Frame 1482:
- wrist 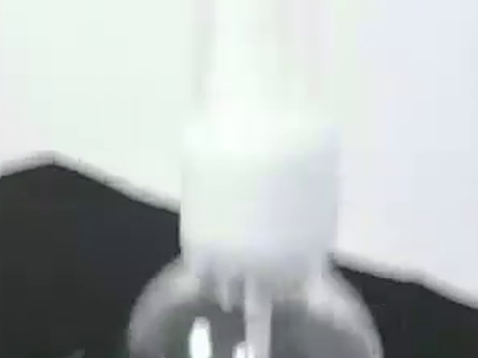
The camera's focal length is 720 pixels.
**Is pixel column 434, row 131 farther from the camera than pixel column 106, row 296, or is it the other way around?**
Pixel column 434, row 131 sits farther back.

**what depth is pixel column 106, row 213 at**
The camera is 41 cm from pixel column 106, row 213.

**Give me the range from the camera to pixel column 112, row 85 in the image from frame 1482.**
Roughly 52 cm.

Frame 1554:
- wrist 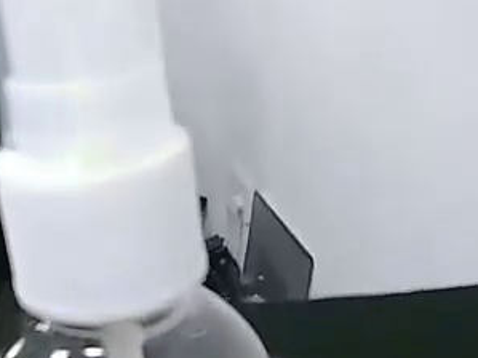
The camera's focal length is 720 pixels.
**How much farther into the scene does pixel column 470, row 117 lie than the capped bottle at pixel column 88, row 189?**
Roughly 69 cm farther from the camera.

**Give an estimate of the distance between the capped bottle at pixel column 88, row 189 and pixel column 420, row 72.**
I get 81 cm.

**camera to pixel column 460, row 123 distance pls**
It's roughly 79 cm from the lens.

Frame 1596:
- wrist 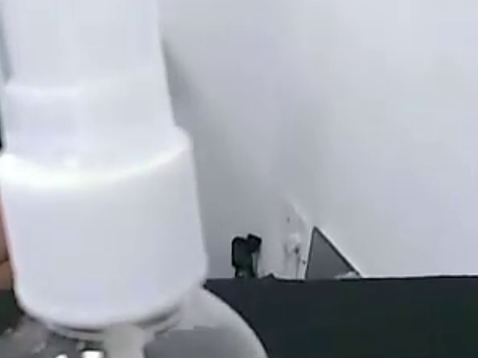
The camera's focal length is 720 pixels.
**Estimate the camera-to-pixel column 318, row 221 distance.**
Depth: 145 cm.

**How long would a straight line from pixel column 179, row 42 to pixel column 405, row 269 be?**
90 cm or so.

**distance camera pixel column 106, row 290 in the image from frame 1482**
The camera is 32 cm from pixel column 106, row 290 in the image from frame 1482.

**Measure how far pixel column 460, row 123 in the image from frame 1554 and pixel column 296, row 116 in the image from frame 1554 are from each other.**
Around 46 cm.

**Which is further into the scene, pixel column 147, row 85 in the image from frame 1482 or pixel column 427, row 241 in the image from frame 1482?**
The farther one is pixel column 147, row 85 in the image from frame 1482.

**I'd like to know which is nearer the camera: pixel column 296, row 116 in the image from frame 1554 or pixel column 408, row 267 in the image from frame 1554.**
Should be pixel column 408, row 267 in the image from frame 1554.

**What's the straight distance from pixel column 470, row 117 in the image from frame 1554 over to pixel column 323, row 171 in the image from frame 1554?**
My estimate is 38 cm.

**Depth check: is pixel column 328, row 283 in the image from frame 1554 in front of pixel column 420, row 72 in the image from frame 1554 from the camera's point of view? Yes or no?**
no

